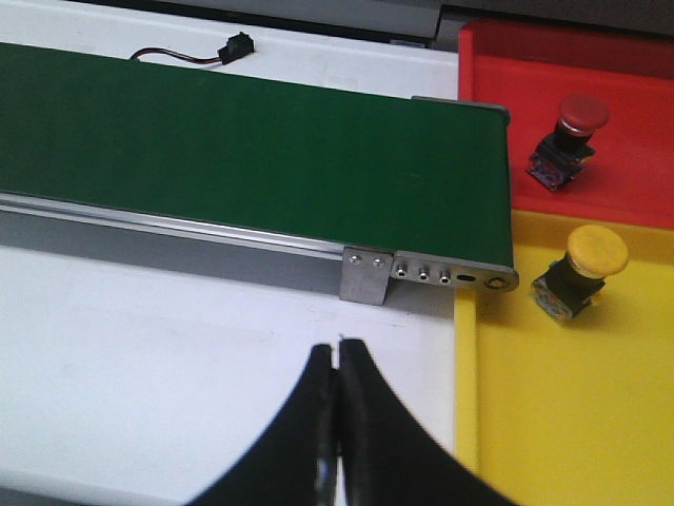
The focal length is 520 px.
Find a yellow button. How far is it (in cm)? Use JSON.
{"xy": [597, 252], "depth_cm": 33.1}
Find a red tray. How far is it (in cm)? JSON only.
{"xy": [518, 65], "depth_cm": 55.7}
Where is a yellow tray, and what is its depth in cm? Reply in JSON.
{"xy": [565, 408], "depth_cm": 34.8}
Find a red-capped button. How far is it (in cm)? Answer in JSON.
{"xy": [583, 113], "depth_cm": 40.2}
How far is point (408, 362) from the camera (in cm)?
36.6
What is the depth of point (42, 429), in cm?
33.2
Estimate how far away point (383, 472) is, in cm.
6.7
